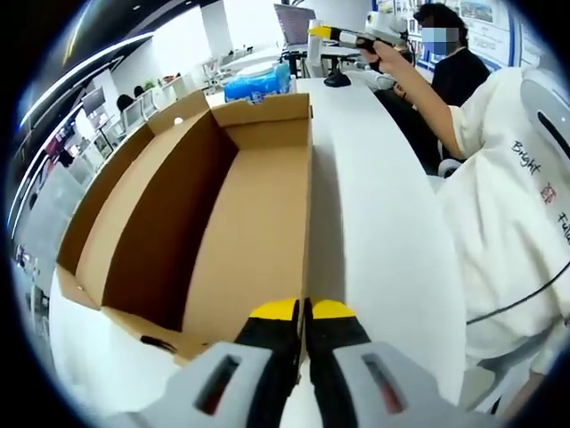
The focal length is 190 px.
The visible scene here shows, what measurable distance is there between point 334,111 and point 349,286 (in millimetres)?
365

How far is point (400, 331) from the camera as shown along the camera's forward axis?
13.0 cm

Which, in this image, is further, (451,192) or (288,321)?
(451,192)

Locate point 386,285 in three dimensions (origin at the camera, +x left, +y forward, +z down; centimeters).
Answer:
(-8.5, 15.8, 6.6)

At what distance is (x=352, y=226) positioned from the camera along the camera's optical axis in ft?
0.654

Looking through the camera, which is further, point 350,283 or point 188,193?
point 188,193

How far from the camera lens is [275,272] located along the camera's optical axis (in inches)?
6.84

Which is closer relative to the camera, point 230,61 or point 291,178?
point 291,178

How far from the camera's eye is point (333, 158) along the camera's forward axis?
0.267 meters

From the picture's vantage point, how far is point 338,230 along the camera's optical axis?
0.652 feet

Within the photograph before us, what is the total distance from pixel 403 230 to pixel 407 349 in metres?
0.129

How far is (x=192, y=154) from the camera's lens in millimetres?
204

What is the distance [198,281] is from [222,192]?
4.91 inches

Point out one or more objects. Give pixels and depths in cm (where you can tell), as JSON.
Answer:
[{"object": "blue packet", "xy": [254, 85], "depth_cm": 24.6}, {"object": "brown cardboard shoe box", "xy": [259, 222], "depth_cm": 20.9}, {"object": "white table", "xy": [374, 232], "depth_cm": 19.3}, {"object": "white sleeve", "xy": [474, 123]}]

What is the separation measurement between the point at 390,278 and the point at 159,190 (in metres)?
0.249

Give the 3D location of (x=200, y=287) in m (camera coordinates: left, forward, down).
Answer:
(0.102, 0.166, 0.074)

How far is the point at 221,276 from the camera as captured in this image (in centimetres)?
17.3

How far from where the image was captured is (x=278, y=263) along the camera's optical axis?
0.179 meters
